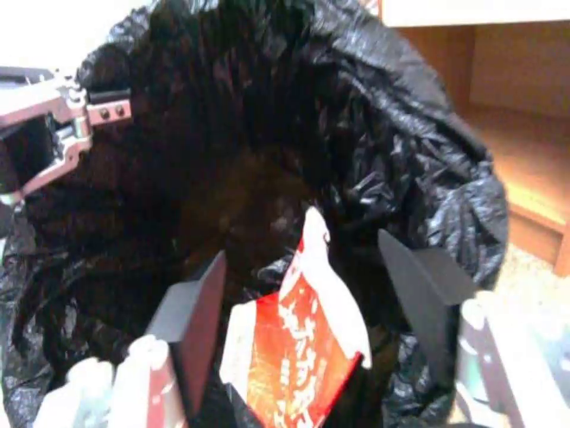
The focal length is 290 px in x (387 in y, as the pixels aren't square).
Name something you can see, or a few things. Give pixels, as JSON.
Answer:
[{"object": "crushed red-and-white paper cup", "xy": [303, 344]}]

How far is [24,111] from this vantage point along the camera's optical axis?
0.568ft

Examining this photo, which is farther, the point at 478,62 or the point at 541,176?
the point at 478,62

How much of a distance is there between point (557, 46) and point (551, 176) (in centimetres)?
25.9

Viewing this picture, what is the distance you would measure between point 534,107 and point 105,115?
0.83 metres

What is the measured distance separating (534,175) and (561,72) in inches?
9.29

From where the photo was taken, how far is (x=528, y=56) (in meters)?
0.64

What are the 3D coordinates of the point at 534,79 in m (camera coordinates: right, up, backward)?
(0.555, 0.218, -0.643)

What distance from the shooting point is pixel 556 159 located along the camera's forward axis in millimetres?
516

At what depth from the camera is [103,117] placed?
0.695 feet

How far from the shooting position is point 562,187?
461 millimetres

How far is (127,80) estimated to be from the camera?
22.7cm

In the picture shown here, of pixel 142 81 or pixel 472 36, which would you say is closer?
pixel 142 81

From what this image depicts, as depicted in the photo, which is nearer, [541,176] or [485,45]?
[541,176]

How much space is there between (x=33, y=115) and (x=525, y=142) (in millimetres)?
764

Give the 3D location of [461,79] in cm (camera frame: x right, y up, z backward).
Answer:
(45.4, 25.1, -74.6)

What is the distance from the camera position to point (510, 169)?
0.54 m

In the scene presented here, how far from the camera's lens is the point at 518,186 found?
1.634 ft
